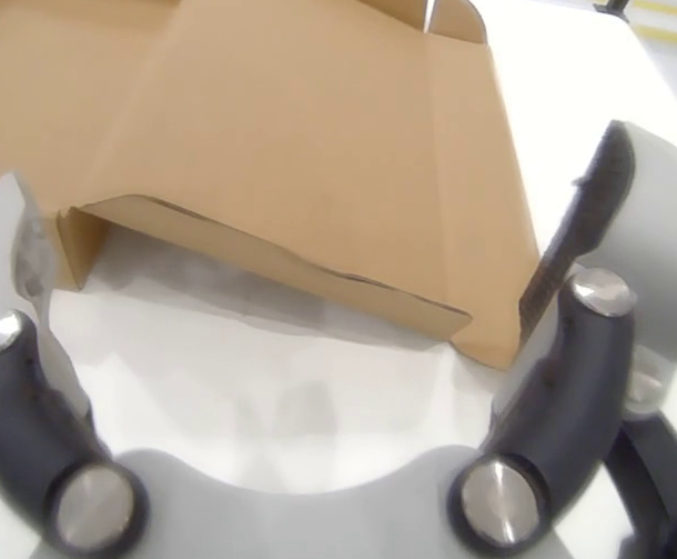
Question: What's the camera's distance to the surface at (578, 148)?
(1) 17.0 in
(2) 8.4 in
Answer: 1

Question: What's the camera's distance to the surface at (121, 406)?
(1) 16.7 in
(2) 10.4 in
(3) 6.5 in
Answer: 2

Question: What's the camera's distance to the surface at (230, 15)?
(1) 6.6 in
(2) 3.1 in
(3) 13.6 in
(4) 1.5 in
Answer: 3

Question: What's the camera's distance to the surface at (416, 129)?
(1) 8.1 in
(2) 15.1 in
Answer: 2

